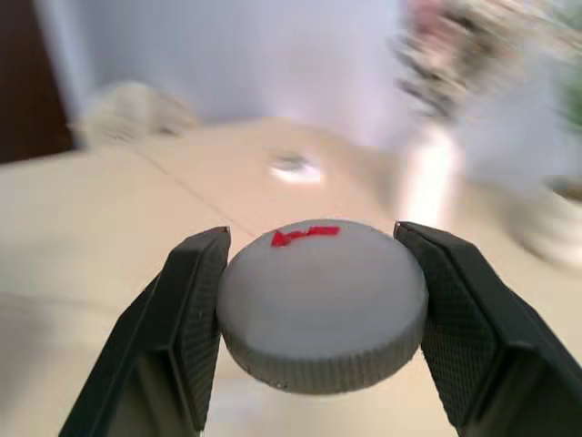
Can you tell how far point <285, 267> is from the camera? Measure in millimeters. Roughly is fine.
83
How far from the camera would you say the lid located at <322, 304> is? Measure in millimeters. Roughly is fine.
73
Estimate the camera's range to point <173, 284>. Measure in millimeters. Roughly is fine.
68
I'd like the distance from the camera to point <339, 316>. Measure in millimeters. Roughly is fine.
70
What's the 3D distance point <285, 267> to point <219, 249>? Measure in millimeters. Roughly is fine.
17
